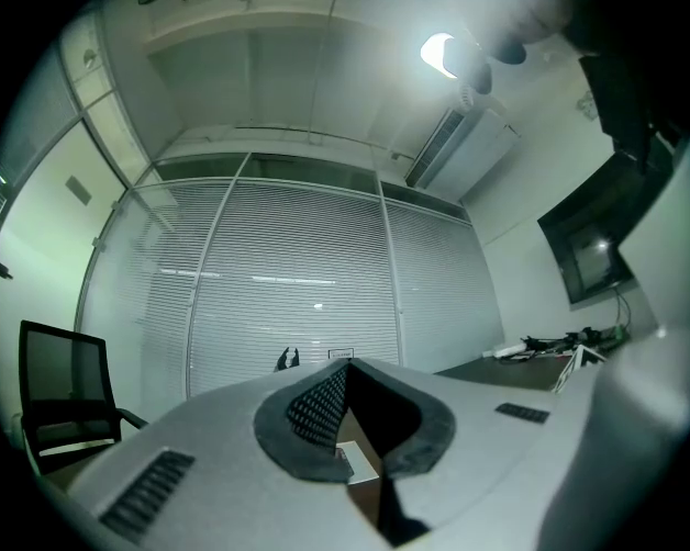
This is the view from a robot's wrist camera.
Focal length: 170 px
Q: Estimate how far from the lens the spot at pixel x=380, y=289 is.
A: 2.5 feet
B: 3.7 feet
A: B
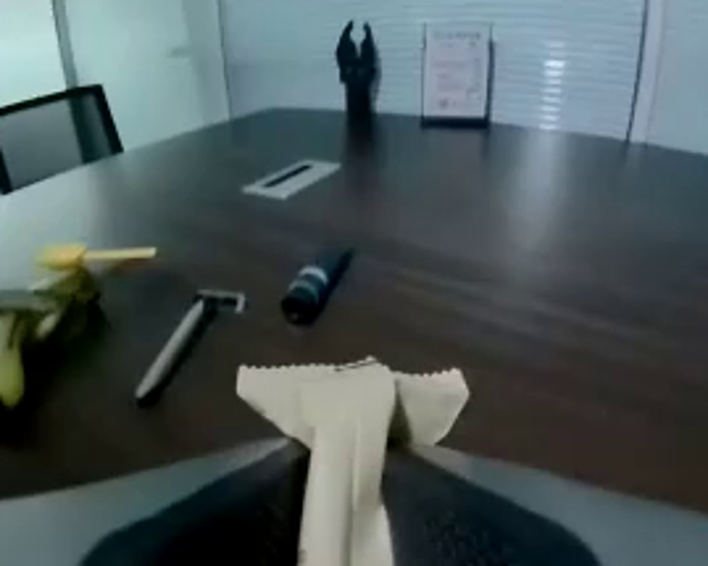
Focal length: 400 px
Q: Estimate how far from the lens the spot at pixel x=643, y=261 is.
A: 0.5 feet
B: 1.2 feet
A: B
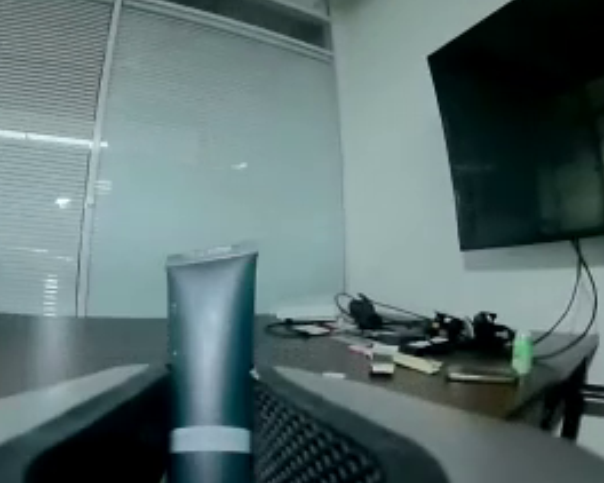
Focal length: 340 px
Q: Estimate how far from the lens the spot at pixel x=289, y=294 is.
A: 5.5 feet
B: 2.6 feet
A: A
